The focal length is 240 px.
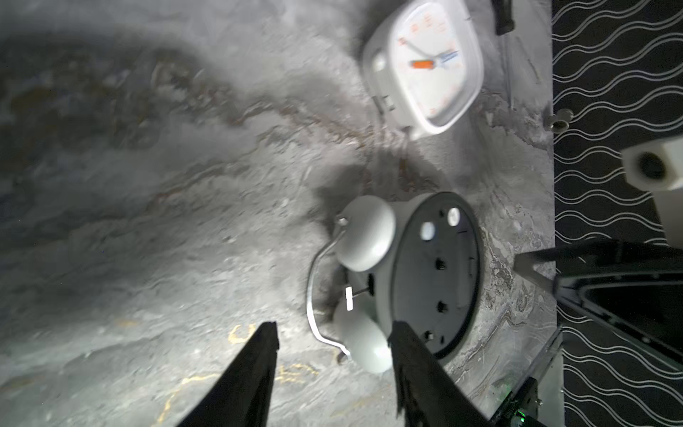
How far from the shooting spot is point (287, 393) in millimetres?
160

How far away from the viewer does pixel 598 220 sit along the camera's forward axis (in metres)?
0.489

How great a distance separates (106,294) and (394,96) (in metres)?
0.200

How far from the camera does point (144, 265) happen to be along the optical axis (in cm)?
11.7

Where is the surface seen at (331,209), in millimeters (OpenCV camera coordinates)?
(-4, 5, 180)

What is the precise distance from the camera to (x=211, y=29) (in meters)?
0.132

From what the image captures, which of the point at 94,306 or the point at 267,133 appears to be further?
the point at 267,133

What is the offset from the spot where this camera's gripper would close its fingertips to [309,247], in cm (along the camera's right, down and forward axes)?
(-1.9, -2.0, 7.4)

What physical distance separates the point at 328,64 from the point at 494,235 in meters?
0.320

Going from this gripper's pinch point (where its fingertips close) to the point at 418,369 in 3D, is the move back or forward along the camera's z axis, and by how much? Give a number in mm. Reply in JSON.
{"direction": "back", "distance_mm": 27}

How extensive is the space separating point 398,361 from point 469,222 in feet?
0.460

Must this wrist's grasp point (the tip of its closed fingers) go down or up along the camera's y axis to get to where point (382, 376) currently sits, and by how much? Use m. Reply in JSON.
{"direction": "down", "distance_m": 0.094}

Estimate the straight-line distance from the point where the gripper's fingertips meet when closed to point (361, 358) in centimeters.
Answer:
7.3

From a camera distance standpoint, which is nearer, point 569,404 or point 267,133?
point 267,133

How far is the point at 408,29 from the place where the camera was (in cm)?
17.6

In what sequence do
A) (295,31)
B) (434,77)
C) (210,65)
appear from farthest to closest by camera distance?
(434,77)
(295,31)
(210,65)

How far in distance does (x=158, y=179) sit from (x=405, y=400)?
14.0 centimetres

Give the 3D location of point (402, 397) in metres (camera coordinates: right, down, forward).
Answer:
(0.024, 0.067, 0.087)

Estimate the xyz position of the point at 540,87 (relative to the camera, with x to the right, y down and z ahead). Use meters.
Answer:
(0.389, -0.204, 0.453)

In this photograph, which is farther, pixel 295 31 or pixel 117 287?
pixel 295 31

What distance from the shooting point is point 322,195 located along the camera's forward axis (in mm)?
175

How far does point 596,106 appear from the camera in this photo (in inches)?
19.10

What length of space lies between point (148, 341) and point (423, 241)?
161 millimetres

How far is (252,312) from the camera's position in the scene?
0.146 metres

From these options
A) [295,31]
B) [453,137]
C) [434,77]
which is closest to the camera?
[295,31]

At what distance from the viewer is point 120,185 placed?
0.111m

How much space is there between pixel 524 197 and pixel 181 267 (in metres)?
0.495
